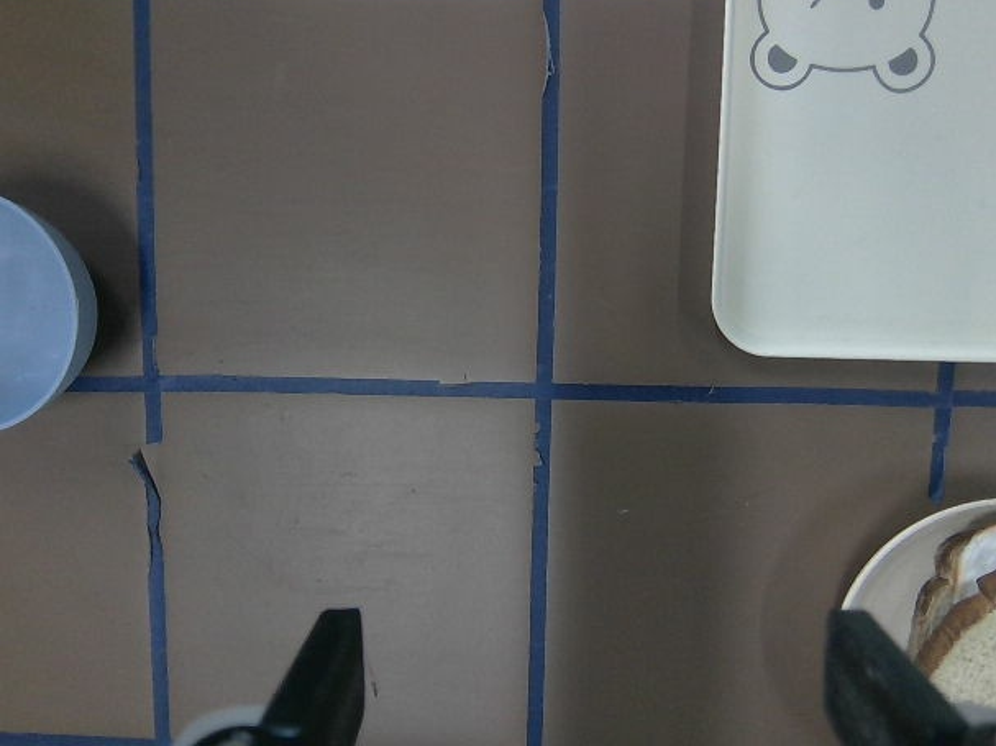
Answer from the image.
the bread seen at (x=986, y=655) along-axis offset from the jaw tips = 26.2 cm
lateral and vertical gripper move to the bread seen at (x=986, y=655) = 24.8 cm right, then 14.5 cm down
